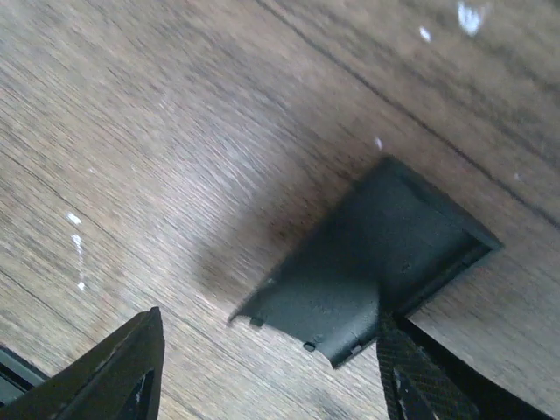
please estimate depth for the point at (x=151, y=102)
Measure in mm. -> roughly 94 mm
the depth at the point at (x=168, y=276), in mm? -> roughly 116 mm
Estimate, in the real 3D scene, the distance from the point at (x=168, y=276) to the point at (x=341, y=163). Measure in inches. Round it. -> roughly 3 in
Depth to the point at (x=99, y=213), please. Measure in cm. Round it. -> roughly 11 cm
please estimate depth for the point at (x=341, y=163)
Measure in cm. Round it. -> roughly 9 cm
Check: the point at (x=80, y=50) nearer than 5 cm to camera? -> no
